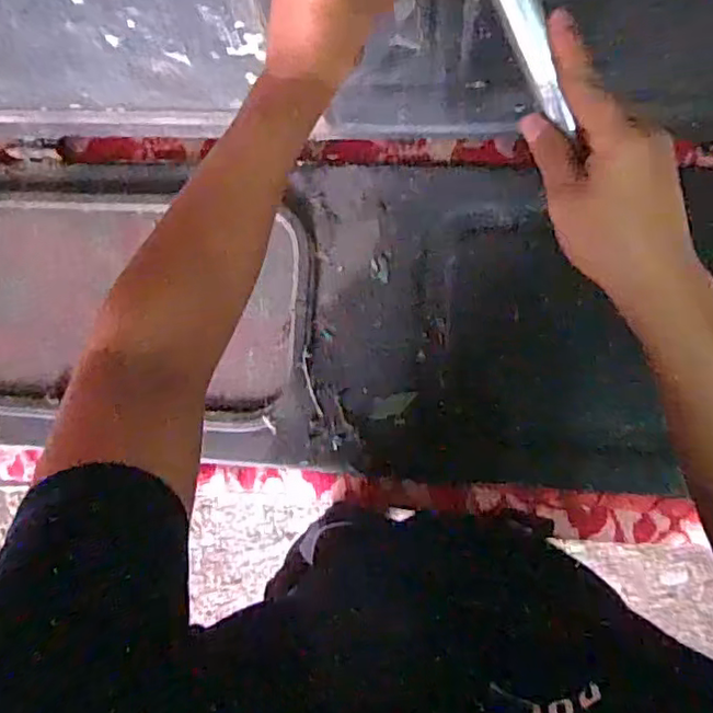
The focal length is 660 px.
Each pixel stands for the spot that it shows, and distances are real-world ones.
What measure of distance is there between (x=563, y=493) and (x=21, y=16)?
72.5 centimetres

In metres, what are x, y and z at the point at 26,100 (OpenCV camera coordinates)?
(-0.359, -0.278, 0.688)

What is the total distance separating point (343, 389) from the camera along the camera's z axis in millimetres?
751

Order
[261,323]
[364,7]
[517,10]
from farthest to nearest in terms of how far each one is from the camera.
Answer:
1. [261,323]
2. [364,7]
3. [517,10]

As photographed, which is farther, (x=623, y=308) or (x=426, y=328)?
(x=426, y=328)

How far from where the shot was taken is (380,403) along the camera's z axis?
75.1 cm

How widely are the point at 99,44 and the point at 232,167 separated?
290 mm

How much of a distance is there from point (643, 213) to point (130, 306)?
0.29 meters

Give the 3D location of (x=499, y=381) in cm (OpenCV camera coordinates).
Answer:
(16.2, 2.7, 76.0)

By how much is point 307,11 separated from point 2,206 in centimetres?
54.8

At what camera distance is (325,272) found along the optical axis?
0.76 metres

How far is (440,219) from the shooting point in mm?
751

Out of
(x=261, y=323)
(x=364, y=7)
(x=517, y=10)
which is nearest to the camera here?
(x=517, y=10)

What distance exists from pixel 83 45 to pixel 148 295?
36.2 centimetres

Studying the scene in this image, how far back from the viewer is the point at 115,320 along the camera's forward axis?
0.37 meters

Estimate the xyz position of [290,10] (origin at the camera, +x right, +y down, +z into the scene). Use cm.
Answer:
(-4.2, -22.2, 40.8)

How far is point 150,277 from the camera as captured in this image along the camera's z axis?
387mm

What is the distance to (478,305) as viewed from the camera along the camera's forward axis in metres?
0.76

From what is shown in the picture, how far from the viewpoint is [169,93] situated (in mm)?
661

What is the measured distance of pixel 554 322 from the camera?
2.459 ft

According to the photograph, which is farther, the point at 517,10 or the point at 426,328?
the point at 426,328

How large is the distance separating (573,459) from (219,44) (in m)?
0.57

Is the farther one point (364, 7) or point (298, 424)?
point (298, 424)
